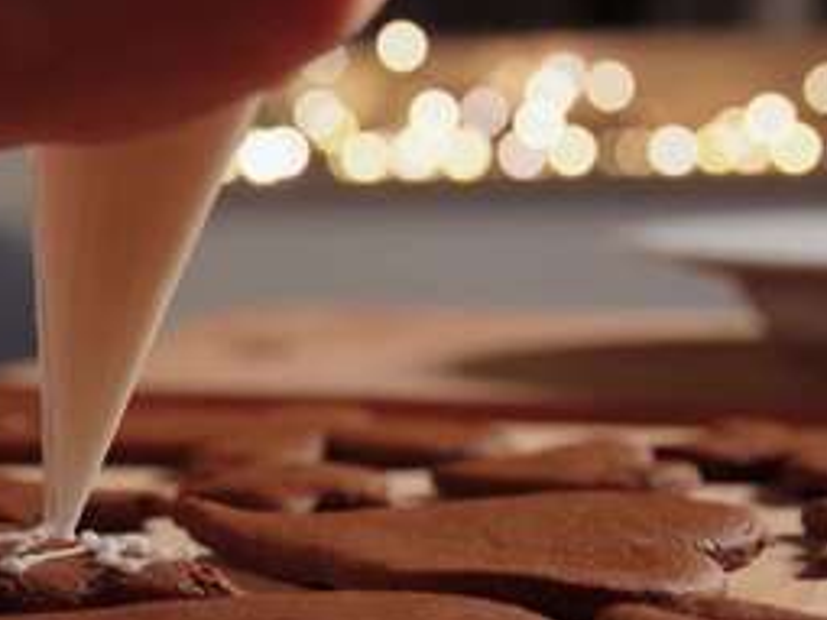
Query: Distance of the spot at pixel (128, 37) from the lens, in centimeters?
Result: 42.6 cm
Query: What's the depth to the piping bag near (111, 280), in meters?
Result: 0.478 m
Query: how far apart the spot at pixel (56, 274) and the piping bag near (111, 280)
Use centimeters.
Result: 0.9 cm
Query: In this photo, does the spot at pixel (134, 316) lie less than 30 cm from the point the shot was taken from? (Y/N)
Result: N
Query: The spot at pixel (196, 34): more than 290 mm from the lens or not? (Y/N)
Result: Y
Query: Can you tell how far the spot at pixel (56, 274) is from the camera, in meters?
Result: 0.483 m
